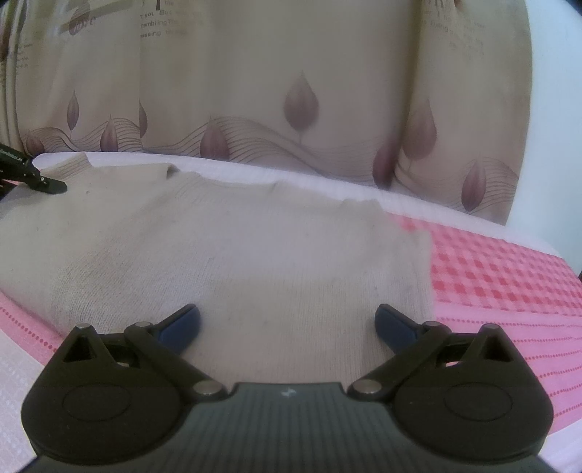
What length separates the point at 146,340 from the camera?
7.5 centimetres

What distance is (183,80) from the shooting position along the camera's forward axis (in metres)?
0.349

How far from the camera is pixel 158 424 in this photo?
0.135 ft

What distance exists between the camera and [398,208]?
0.340 meters

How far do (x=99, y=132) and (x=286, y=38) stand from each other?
1.290 feet

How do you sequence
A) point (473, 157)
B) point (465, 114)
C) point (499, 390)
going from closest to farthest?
point (499, 390) < point (465, 114) < point (473, 157)

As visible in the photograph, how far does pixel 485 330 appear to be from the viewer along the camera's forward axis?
73 millimetres

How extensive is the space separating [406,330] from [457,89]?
13.81 inches

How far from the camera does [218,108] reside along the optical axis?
37.6cm

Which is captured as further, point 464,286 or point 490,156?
point 490,156

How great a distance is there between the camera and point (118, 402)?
0.144ft

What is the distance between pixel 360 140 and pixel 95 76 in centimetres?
51.3

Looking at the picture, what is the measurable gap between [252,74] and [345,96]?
14.0cm

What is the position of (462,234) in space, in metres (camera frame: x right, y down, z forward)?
(0.224, -0.014, 0.306)

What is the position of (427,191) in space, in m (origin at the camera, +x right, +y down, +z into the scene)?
(0.209, -0.081, 0.372)

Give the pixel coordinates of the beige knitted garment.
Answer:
[236,247]

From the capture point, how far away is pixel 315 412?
4.9 cm

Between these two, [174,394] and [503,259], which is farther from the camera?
[503,259]
